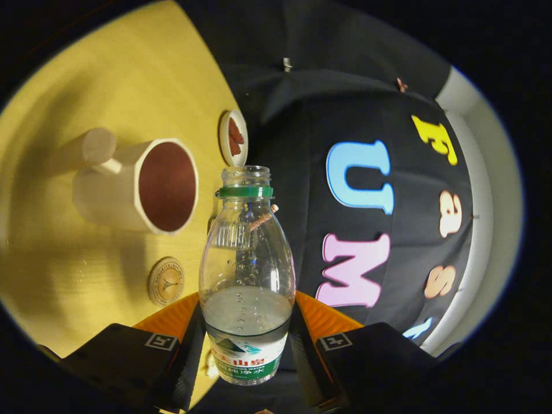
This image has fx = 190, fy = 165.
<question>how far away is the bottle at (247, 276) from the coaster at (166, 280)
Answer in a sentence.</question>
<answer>As the crow flies, the coaster at (166, 280) to the bottle at (247, 276) is 19.3 centimetres.</answer>
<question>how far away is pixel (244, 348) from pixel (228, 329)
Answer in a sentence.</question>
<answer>As the crow flies, pixel (228, 329) to pixel (244, 348) is 2.1 centimetres.</answer>
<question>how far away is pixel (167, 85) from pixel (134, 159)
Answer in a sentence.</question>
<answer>As the crow flies, pixel (134, 159) to pixel (167, 85) is 30.7 centimetres.</answer>
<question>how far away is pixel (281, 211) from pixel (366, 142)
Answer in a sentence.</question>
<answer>As the crow flies, pixel (366, 142) to pixel (281, 211) is 49.8 centimetres.</answer>
